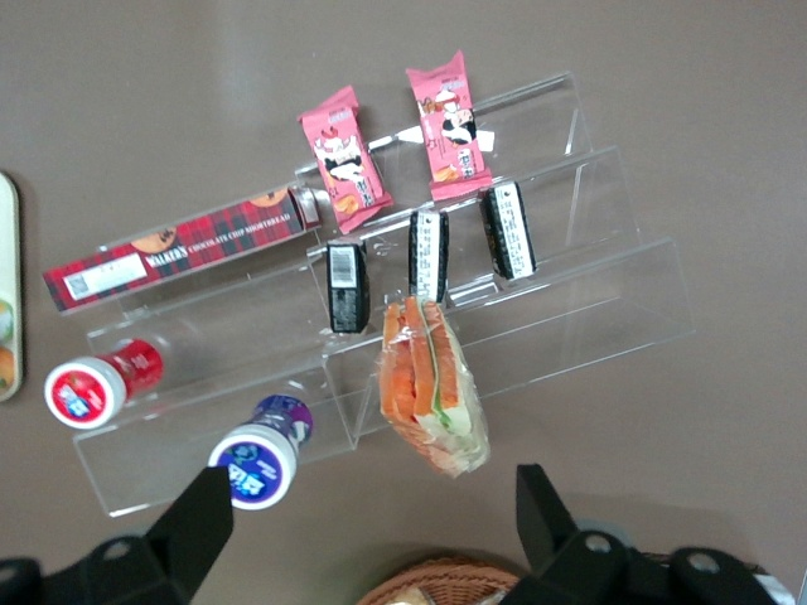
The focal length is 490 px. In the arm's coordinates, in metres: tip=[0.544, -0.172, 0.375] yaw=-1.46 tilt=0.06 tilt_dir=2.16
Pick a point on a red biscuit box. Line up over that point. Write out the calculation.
Red biscuit box: at (177, 246)
Spot straight below the gripper: (408, 341)
Offset right in the picture ≈ -0.203 m
Offset up in the picture ≈ 0.066 m
Picture right, in the arm's axes = (cos(yaw), sin(yaw)) = (cos(-1.46), sin(-1.46)) = (0.111, -0.994)
Picture up, in the arm's axes = (-sin(yaw), cos(yaw)) = (0.994, 0.111)
Move = offset right × picture right + offset up × picture up = -0.203 × (0.111, -0.994) + 0.066 × (0.994, 0.111) = (0.043, 0.209) m
Goal = tip + move = (0.544, -0.172) + (0.043, 0.209) = (0.587, 0.037) m
Distance to move = √(0.043² + 0.209²) = 0.213 m
Lined up to begin with (within 0.02 m)? 0.213 ≥ 0.02, so no
